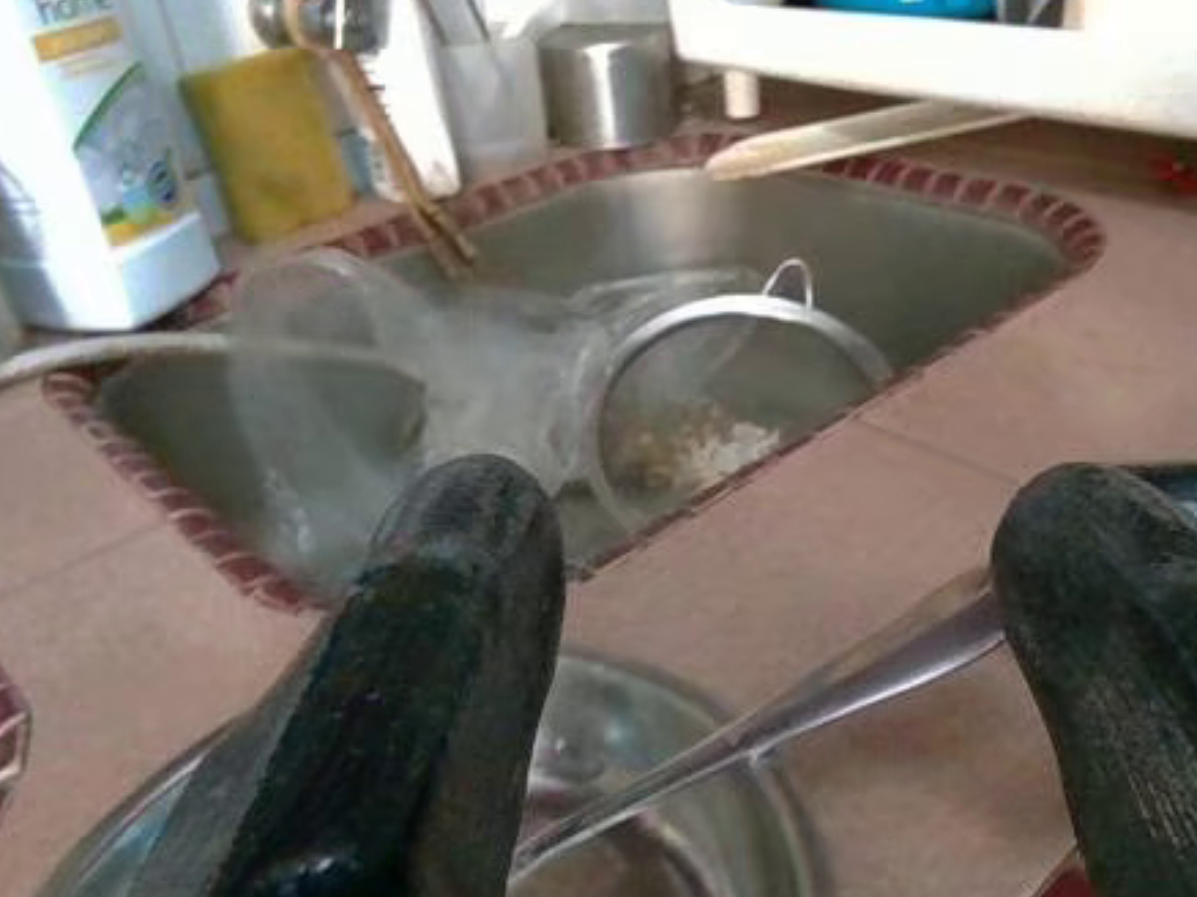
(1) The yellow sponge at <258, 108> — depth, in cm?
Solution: 57.6 cm
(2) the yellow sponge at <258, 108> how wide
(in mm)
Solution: 64 mm
